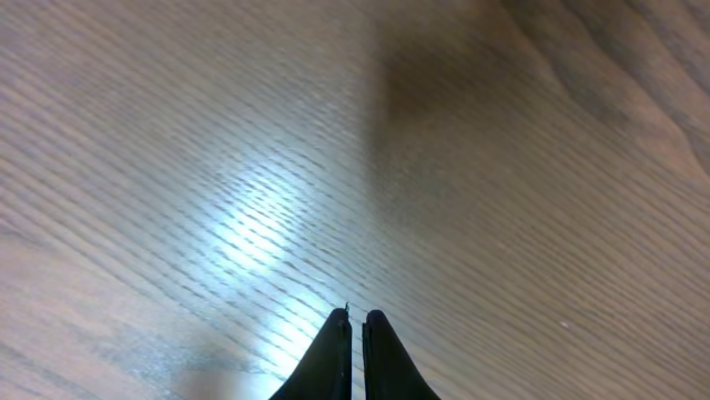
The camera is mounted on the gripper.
<question>is pixel (388, 56) closer than 7.5 centimeters to the camera</question>
<answer>no</answer>
<question>Roughly how far is pixel (629, 191) from pixel (602, 331) in the actual scene?</question>
<answer>That's roughly 7.1 centimeters.</answer>
<question>Of pixel (173, 382) and pixel (61, 108), which sits deeper in the scene?</question>
<answer>Pixel (173, 382) is further.</answer>
<question>What is the Euclidean distance between pixel (173, 382) and pixel (188, 86)?</question>
<answer>It's about 15.1 centimeters.</answer>
<question>What's the straight distance from pixel (388, 56) over to pixel (275, 309)?</question>
<answer>About 12.6 centimeters apart.</answer>
<question>Is the camera more than 40 centimeters away from pixel (602, 331)?</question>
<answer>no</answer>
<question>Guess how far pixel (188, 86) is from the lens.</question>
<answer>Close to 14.7 centimeters.</answer>
<question>What's the camera's distance to pixel (629, 191)?</question>
<answer>Pixel (629, 191) sits about 15.6 centimeters away.</answer>
